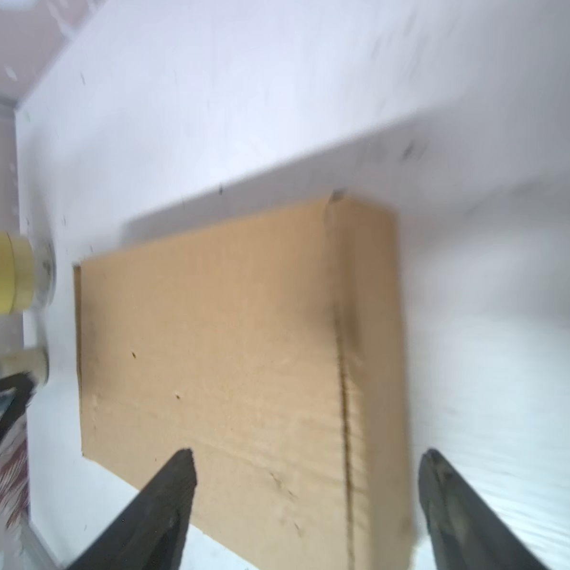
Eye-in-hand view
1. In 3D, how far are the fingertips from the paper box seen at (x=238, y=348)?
I'd put it at 2.9 in.
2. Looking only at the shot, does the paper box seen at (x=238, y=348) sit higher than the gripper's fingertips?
Yes.
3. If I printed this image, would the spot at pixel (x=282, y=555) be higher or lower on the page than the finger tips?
The spot at pixel (x=282, y=555) is lower in the image.
